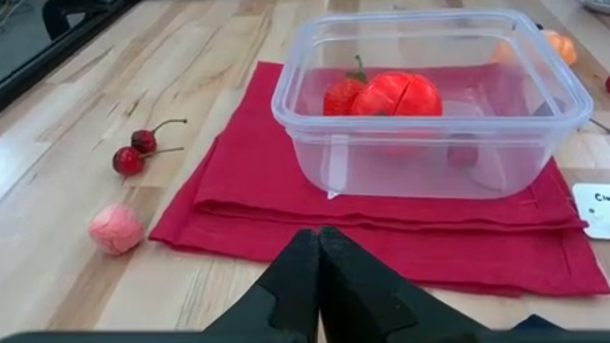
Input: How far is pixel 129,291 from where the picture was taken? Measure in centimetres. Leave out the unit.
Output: 24.5
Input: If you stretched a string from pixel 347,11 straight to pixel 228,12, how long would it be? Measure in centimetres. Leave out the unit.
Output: 17.9
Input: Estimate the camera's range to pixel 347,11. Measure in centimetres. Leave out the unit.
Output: 61.6
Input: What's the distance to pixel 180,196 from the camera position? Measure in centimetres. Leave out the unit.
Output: 30.2
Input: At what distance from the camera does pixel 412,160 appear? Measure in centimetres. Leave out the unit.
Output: 26.3
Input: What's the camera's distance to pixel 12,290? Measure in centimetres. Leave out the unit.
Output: 24.9
